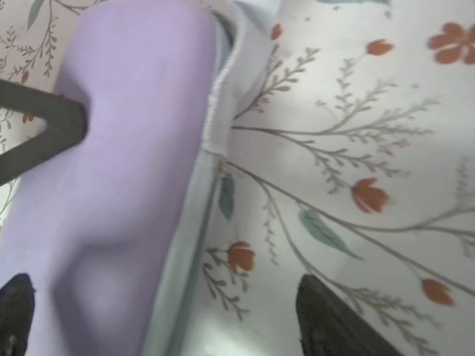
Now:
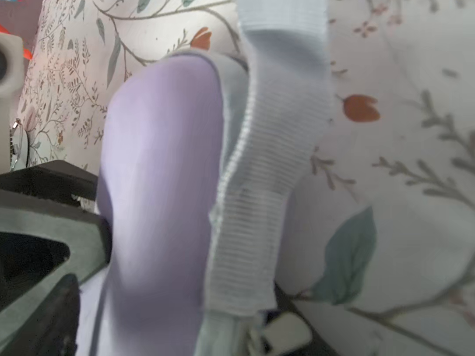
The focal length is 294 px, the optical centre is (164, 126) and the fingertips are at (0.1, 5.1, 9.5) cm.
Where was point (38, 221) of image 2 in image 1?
[13, 94]
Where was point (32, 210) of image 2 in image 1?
[7, 83]
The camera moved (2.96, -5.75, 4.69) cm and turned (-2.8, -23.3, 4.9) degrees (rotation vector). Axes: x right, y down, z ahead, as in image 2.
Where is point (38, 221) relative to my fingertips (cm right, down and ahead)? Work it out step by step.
Same point in image 1: (13, 94)
Lens distortion: small, but non-square pixels can throw off triangulation
Estimated depth ~ 11.0 cm
Right of the camera ~ -4.7 cm
Down from the camera ~ 3.3 cm
Offset = (right, down, depth) - fingertips = (-4.7, 3.3, 11.0) - (0.1, 5.1, 9.5) = (-4.8, -1.8, 1.5) cm
Would the fingertips close on that exact spot? no
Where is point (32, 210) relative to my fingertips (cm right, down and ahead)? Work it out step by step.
Same point in image 1: (7, 83)
Lens distortion: small
Without the rotation = (7, 83) rotated by (2.8, 23.3, -4.9) degrees = (135, 81)
Parallax in y = 81 - 210 = -129 px
Pixels from centre = 81 - 126 = -45 px
Depth = (focal length * move down - pixels from centre * move ahead) / parallax = (294 * (-5.75) - (-45) * 4.69) / (-129) = (-1690.5 - (-211.05)) / (-129) = -1479.45 / (-129) = 11.5 cm
Right of the camera ~ -5.2 cm
Down from the camera ~ 3.1 cm
Offset = (right, down, depth) - fingertips = (-5.2, 3.1, 11.5) - (0.1, 5.1, 9.5) = (-5.3, -2.0, 2.0) cm
Would the fingertips close on that exact spot? no
